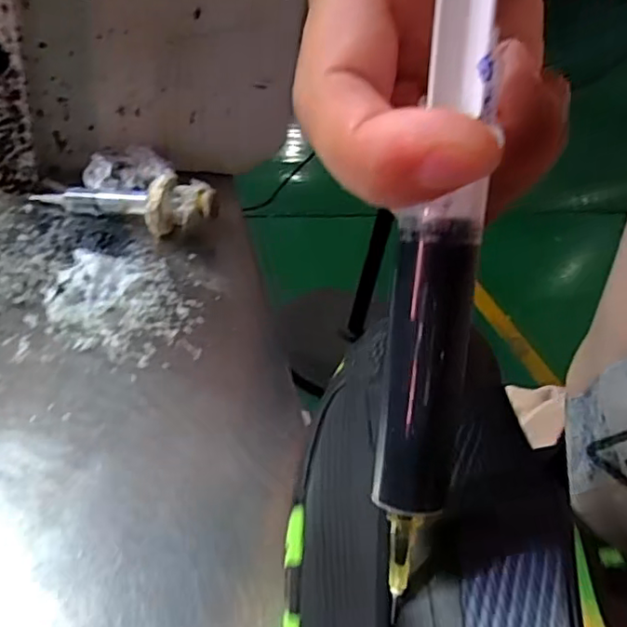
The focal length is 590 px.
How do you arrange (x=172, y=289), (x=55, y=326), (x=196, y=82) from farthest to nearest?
(x=196, y=82) > (x=172, y=289) > (x=55, y=326)

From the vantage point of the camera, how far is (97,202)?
422 millimetres

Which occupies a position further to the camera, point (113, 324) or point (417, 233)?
point (113, 324)

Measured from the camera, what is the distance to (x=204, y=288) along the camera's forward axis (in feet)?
1.24

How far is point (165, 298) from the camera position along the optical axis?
36.3cm

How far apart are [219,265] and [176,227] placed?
1.90 inches

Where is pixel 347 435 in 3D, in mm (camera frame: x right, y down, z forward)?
(9, 34, 162)

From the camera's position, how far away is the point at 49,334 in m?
0.32

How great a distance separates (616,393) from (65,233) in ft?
1.10

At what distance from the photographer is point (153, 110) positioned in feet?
1.52

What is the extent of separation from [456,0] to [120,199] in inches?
13.74

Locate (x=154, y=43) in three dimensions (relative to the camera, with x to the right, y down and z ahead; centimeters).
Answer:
(-11.9, -20.1, 44.0)

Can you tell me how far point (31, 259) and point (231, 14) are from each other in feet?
0.77

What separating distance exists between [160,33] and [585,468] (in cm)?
39.9

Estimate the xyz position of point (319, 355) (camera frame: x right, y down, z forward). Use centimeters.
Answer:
(0.3, 2.4, 34.1)

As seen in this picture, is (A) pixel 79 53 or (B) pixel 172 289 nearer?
(B) pixel 172 289

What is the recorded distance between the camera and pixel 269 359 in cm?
33.5

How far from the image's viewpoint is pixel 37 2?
1.318 ft

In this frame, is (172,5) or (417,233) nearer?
(417,233)

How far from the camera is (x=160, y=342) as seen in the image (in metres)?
0.33

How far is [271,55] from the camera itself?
46.7cm

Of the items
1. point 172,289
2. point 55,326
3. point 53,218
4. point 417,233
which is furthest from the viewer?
point 53,218

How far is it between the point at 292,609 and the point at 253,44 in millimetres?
426
